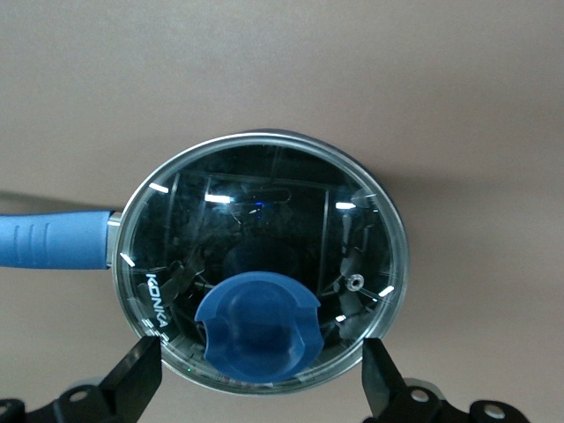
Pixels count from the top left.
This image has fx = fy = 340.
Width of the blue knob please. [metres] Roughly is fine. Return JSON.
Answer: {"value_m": 0.05}
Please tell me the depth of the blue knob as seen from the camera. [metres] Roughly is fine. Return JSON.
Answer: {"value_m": 0.16}
